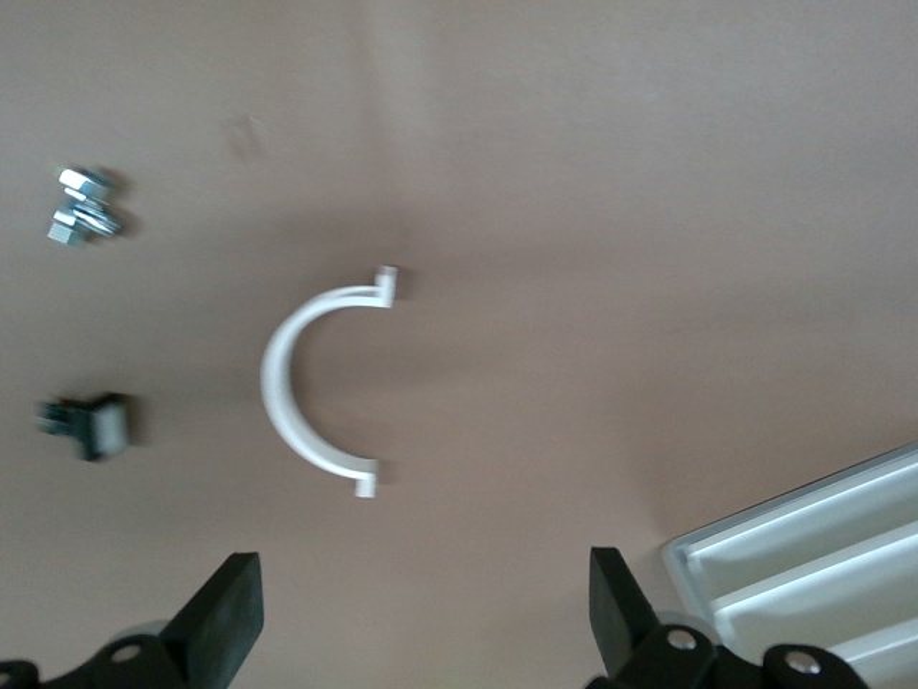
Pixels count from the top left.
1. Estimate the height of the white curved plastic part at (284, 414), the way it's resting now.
0.02 m
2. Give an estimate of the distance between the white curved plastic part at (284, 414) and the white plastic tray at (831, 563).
0.44 m
